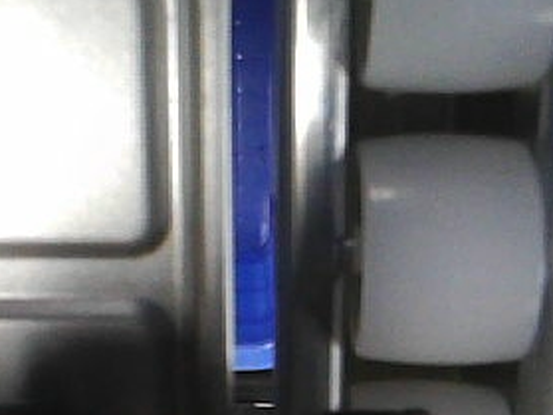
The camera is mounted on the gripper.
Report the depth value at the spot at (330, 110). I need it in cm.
approximately 11.6cm
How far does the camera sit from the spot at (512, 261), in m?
approximately 0.115m
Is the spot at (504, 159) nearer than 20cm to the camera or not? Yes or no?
yes
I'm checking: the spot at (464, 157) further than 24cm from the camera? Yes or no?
no
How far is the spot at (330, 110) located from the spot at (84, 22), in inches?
approximately 1.2in
